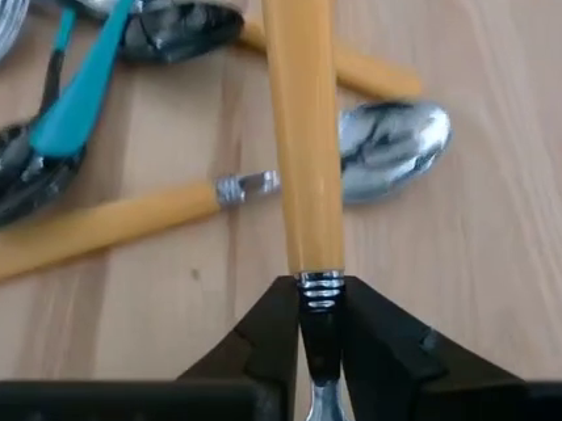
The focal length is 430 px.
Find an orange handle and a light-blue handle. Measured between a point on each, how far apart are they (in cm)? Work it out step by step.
Orange handle: pixel (16, 251), depth ≈ 15.1 cm
Light-blue handle: pixel (63, 130), depth ≈ 16.4 cm
Gap across the image ≈ 4.7 cm
Depth gap = 16.4 − 15.1 = 1.3 cm
Distance = √(gap across the image² + depth gap²) = √(4.7² + 1.3²) = 4.9 cm
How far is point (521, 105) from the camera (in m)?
0.199
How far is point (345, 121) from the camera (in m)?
0.168
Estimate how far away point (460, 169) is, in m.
0.183
